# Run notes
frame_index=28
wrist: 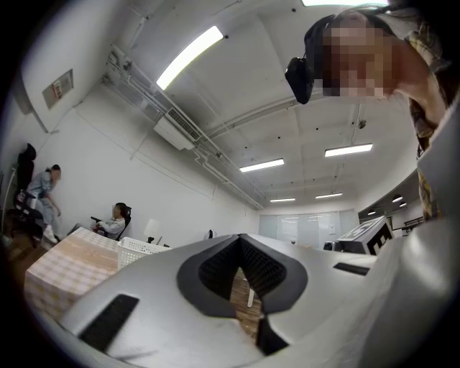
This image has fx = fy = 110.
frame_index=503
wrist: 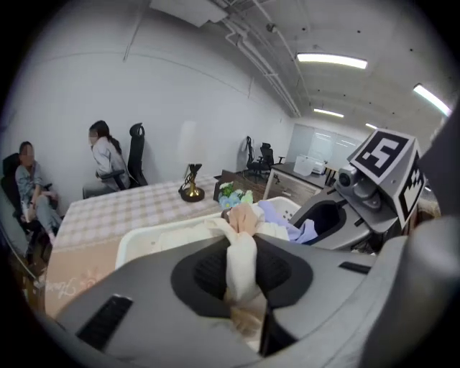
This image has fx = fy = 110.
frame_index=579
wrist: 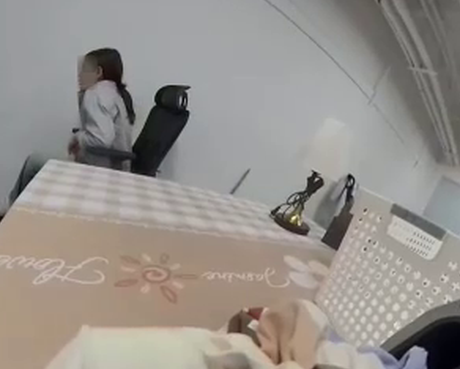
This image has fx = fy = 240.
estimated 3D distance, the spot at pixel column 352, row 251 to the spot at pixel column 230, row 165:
1.84 m
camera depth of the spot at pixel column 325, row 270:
0.52 m
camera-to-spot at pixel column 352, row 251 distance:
0.31 m
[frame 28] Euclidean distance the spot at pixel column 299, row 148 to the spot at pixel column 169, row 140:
3.47 m
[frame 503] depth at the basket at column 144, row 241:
0.12 m
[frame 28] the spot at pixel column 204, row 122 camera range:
2.35 m
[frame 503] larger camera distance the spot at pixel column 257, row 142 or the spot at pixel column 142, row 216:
the spot at pixel column 257, row 142
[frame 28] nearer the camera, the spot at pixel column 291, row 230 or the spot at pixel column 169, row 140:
the spot at pixel column 169, row 140
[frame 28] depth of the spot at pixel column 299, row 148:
2.89 m
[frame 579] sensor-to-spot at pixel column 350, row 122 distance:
2.66 m
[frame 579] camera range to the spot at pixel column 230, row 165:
2.12 m
